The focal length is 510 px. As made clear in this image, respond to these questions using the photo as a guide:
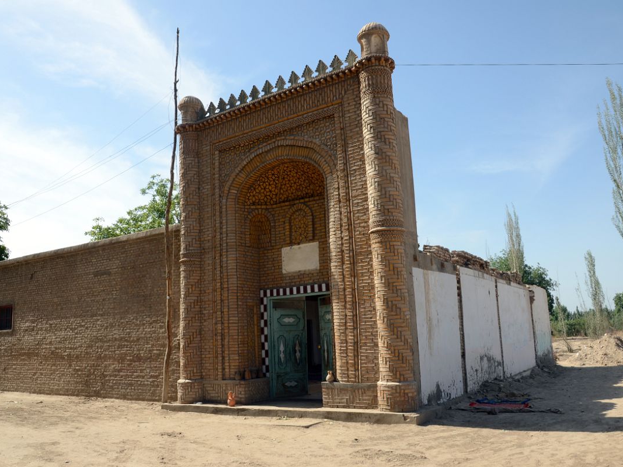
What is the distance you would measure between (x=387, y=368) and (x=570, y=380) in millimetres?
10055

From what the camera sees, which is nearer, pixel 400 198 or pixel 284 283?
pixel 400 198

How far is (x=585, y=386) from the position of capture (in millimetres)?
14439

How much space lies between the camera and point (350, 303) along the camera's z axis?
9910 mm

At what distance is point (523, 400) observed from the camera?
1115cm

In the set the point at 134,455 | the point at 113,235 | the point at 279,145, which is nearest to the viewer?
the point at 134,455

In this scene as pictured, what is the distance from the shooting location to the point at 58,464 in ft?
23.1

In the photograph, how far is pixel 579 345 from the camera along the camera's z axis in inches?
1209

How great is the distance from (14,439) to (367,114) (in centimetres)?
865

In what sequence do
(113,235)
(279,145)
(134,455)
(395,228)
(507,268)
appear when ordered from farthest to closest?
(507,268), (113,235), (279,145), (395,228), (134,455)

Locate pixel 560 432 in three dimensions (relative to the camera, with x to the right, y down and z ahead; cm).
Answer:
(379, 303, 788)

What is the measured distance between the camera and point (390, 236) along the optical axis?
9.40 m

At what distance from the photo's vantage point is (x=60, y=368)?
49.2ft

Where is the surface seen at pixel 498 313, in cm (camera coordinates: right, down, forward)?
(529, 227, 1461)

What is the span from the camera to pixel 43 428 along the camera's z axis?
1003 cm

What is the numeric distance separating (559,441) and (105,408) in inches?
394

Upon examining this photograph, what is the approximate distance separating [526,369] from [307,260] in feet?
30.2

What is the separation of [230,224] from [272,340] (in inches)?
113

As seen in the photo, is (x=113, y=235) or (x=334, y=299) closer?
(x=334, y=299)

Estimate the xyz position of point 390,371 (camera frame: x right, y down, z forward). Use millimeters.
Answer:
(1384, 2425, 9060)

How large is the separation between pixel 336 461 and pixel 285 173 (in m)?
7.05

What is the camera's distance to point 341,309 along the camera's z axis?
32.9ft

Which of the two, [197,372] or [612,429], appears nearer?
[612,429]
